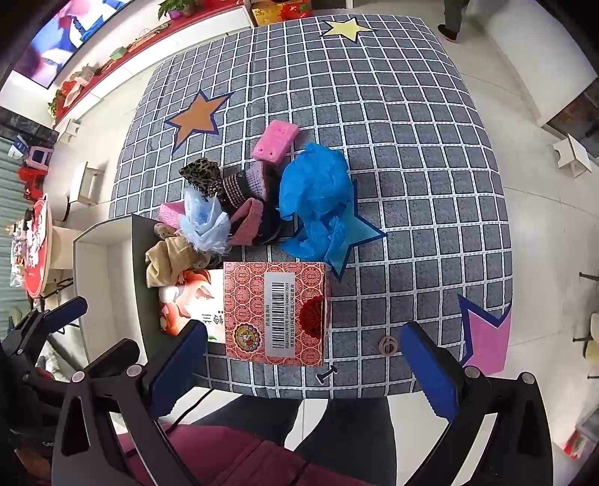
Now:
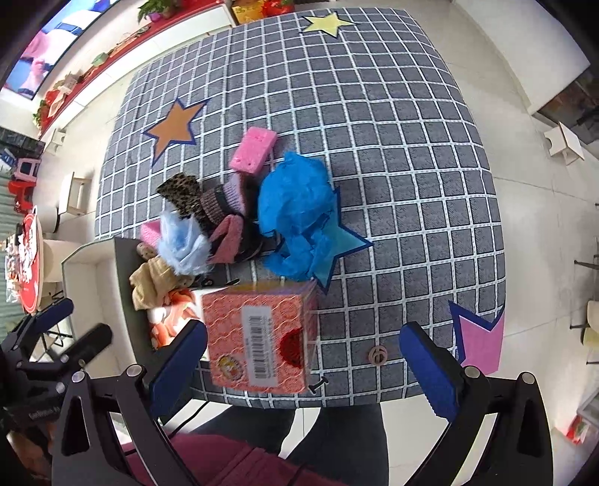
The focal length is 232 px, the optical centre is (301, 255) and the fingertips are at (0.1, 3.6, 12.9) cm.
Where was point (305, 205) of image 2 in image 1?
[325, 191]
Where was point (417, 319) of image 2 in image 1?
[427, 311]
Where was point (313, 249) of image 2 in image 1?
[330, 234]
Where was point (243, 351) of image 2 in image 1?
[262, 319]
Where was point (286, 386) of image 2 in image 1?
[303, 357]
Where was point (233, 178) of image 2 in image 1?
[254, 166]
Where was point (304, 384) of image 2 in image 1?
[322, 356]
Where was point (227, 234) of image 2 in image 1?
[247, 216]
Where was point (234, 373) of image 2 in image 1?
[250, 343]
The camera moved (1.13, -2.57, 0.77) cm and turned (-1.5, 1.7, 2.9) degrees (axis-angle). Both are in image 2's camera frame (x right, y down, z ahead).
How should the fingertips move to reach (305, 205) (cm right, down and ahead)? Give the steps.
Match in image 1: (325, 191)
Lens distortion: too large to triangulate
Estimated depth ≈ 23.5 cm
Right of the camera = (x - centre x) * depth / focal length = (305 - 301) * 23.5 / 232 = 0.4 cm
Down from the camera = (y - centre y) * depth / focal length = (205 - 255) * 23.5 / 232 = -5.1 cm
Offset = (right, down, depth) - fingertips = (0.4, -5.1, 23.5) - (0.1, 3.6, 12.9) = (0.3, -8.7, 10.6) cm
If I closed now, would that point be between the fingertips? no
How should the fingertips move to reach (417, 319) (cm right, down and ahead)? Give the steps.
Match in image 1: (427, 311)
Lens distortion: too large to triangulate
Estimated depth ≈ 27.1 cm
Right of the camera ≈ 15.3 cm
Down from the camera ≈ 8.5 cm
Offset = (right, down, depth) - fingertips = (15.3, 8.5, 27.1) - (0.1, 3.6, 12.9) = (15.2, 4.9, 14.2) cm
If I closed now, would that point be between the fingertips? no
